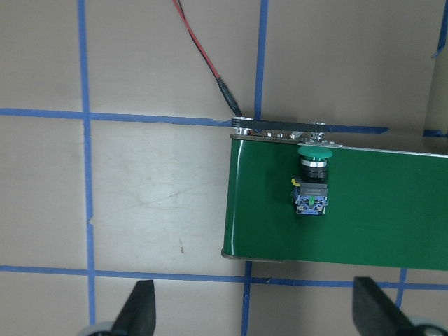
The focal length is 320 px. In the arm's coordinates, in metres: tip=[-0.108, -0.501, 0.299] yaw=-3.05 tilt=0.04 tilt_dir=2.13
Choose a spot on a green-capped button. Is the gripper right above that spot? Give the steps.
Green-capped button: pixel (315, 153)
Where the gripper would land: (233, 186)
Error right in the image ~ 0.094 m
Error up in the image ~ 0.040 m
Image right, in the arm's axes = (cos(yaw), sin(yaw)) = (cos(-3.05), sin(-3.05)) = (-0.996, -0.091)
Image up, in the arm's axes = (-sin(yaw), cos(yaw)) = (0.091, -0.996)
Move = error right * image right + error up * image up = 0.094 * (-0.996, -0.091) + 0.040 * (0.091, -0.996) = (-0.090, -0.048) m
Target = tip + move = (-0.108, -0.501) + (-0.090, -0.048) = (-0.198, -0.549) m
Distance to move = sqrt((-0.090)**2 + (-0.048)**2) = 0.102 m
Lined up (within 0.02 m)? 0.102 >= 0.02, so no
